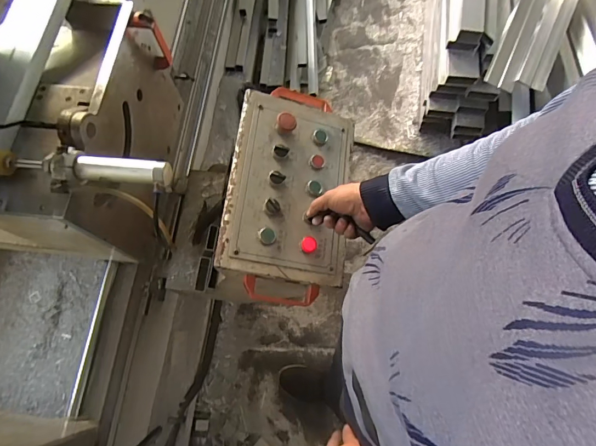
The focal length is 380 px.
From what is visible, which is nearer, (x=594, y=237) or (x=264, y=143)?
(x=594, y=237)

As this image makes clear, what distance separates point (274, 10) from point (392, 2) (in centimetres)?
59.5

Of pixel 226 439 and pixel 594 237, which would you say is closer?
pixel 594 237

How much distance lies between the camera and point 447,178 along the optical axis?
1.654 feet

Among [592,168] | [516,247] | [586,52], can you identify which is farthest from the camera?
[586,52]

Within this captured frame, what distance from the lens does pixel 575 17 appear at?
3.920ft

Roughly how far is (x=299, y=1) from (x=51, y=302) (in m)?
1.54

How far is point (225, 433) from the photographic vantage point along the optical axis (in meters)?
1.20

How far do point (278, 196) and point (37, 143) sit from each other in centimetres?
40.9

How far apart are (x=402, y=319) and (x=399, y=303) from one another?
19mm

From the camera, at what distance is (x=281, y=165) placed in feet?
2.32

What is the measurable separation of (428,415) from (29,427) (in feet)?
2.64

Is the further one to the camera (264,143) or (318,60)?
(318,60)

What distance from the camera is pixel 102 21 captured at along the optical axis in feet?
2.64

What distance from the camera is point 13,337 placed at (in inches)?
37.76

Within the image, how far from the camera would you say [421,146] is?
5.022 feet

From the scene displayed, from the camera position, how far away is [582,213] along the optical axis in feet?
0.56

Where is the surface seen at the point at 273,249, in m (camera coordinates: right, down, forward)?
(-0.041, 0.045, 0.654)

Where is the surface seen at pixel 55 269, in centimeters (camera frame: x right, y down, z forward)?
(-65.1, 12.4, 102.8)

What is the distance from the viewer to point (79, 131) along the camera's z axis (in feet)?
2.05

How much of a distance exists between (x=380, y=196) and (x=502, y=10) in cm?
104.0

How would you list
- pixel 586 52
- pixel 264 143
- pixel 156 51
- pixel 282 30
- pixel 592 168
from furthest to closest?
pixel 282 30
pixel 586 52
pixel 156 51
pixel 264 143
pixel 592 168

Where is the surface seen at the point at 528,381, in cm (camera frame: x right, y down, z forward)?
(9.3, 6.4, 15.5)
